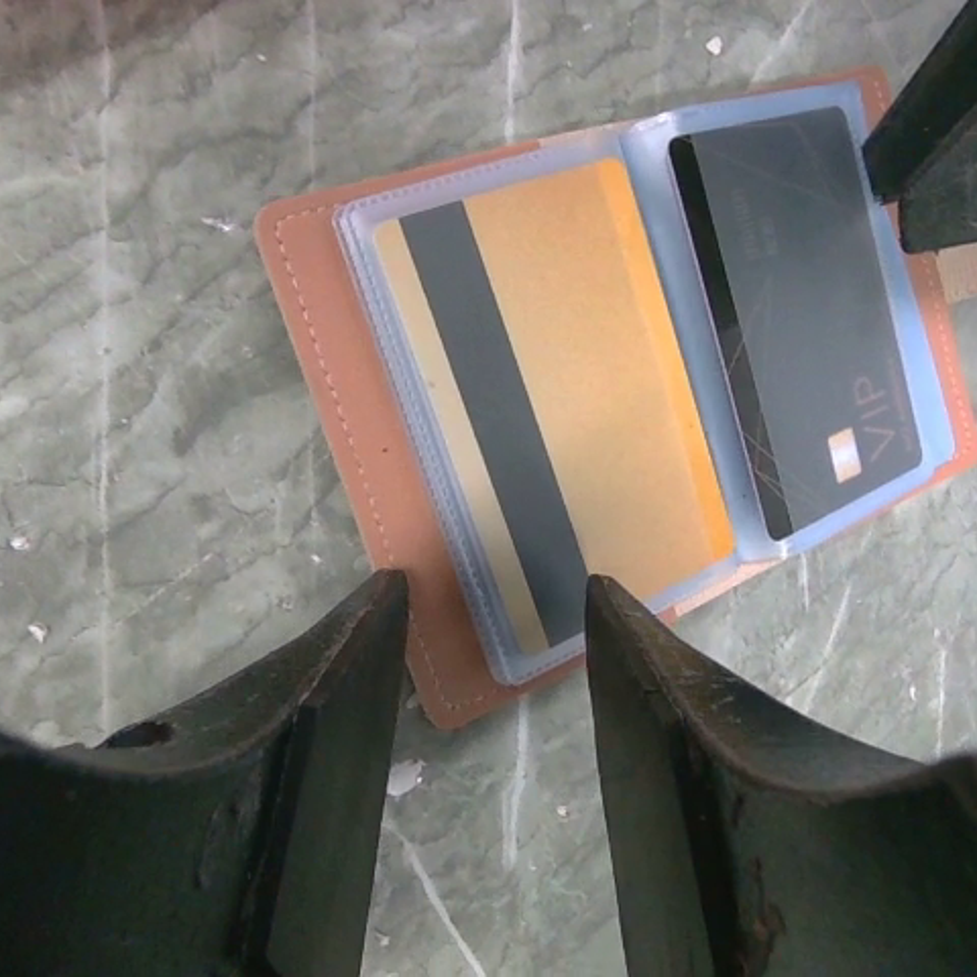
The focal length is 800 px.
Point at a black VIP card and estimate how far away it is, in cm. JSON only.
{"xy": [774, 194], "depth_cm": 16.8}
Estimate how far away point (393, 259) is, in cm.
14.3
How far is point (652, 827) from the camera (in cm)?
8.2
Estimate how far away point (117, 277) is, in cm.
13.4
